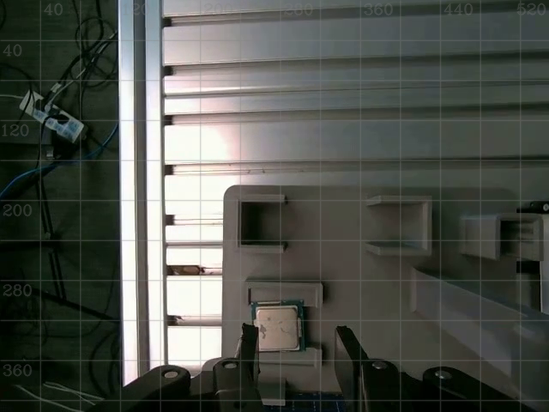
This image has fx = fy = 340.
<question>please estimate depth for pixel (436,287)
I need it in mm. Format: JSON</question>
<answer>{"estimate_mm": 214}</answer>
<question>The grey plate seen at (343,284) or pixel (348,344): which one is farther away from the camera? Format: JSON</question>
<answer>{"estimate": "grey plate seen at (343,284)"}</answer>
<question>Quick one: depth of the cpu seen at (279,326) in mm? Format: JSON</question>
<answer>{"estimate_mm": 243}</answer>
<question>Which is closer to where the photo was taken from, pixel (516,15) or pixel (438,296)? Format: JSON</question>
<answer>{"estimate": "pixel (438,296)"}</answer>
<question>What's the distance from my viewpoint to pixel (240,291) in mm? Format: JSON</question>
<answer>{"estimate_mm": 258}</answer>
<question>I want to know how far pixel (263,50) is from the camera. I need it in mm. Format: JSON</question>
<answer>{"estimate_mm": 266}</answer>
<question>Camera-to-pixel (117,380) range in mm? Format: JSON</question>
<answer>{"estimate_mm": 1131}</answer>
